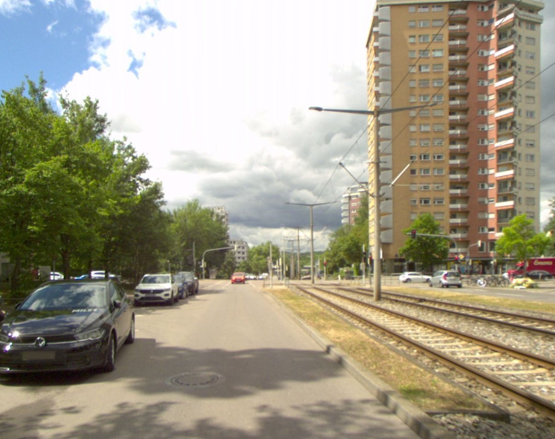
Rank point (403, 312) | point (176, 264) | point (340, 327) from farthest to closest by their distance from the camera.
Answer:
point (176, 264)
point (403, 312)
point (340, 327)

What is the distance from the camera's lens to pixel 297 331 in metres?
10.3

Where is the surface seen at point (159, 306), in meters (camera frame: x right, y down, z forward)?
(-5.81, 4.23, 19.48)

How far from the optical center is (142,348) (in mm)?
8627

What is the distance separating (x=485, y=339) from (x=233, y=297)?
1763cm

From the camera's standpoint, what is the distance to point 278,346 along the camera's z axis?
27.4 ft

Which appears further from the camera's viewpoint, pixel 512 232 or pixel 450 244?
pixel 450 244

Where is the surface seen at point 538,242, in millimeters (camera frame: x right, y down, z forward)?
(20418, 2058, 35255)

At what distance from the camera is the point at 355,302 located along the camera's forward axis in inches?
813

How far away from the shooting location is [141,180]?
111 ft

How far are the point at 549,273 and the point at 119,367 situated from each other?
233 feet

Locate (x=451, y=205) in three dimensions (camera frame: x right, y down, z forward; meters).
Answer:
(32.00, -1.96, 82.86)

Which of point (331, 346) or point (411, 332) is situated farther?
point (411, 332)

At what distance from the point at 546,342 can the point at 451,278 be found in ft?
98.5

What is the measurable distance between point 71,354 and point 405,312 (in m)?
12.8

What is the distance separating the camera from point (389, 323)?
516 inches

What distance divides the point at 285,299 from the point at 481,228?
73131 mm

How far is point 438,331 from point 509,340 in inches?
67.9

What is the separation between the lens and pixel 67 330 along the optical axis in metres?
5.61

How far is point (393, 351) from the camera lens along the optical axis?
7425 mm

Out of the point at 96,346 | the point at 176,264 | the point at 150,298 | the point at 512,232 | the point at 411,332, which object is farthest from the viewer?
the point at 176,264

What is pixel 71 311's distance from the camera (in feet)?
24.3

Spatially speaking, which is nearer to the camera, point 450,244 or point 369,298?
point 369,298
